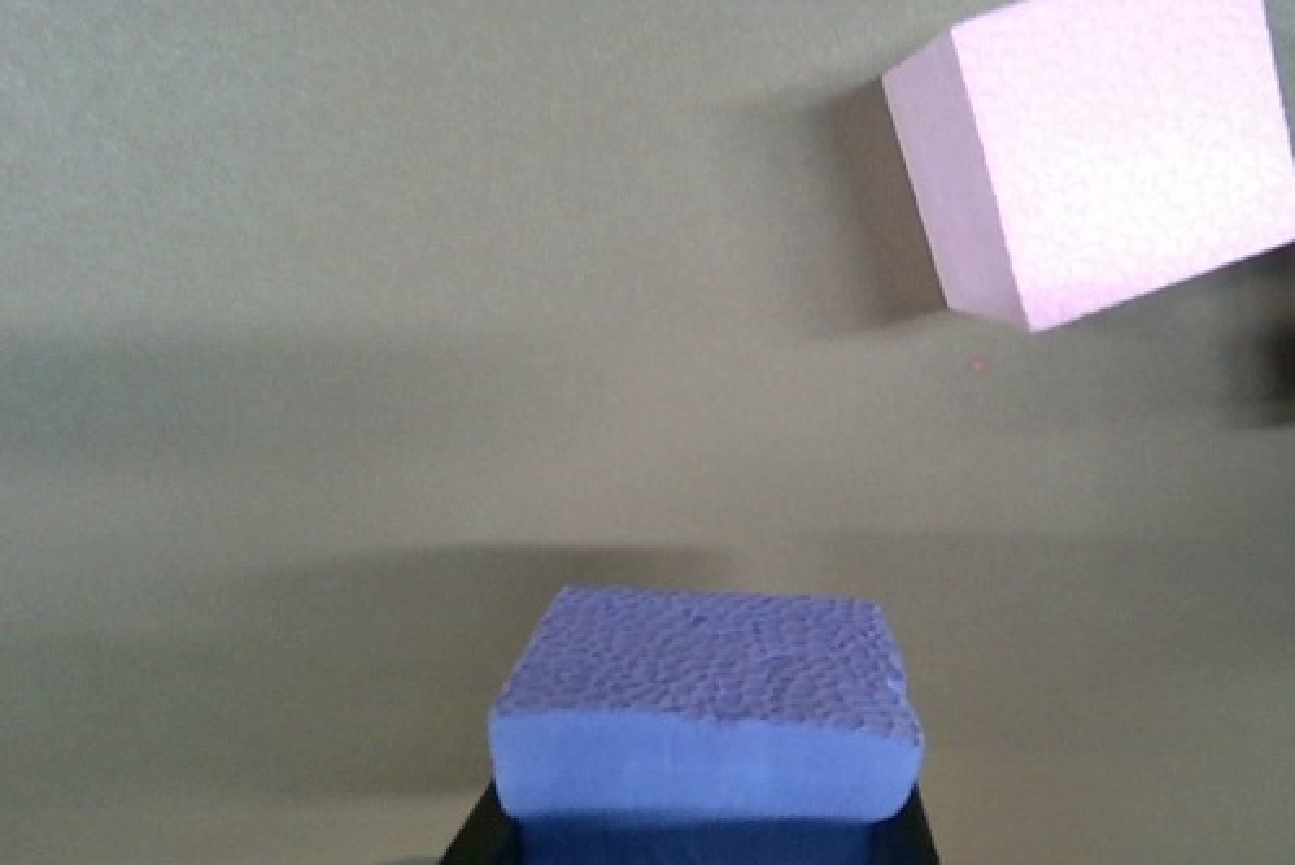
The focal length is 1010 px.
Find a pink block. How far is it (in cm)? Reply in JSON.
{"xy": [1091, 128], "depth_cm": 18.8}
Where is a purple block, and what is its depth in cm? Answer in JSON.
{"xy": [652, 707], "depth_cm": 13.2}
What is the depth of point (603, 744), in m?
0.13
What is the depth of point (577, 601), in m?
0.17
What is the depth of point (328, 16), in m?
0.23
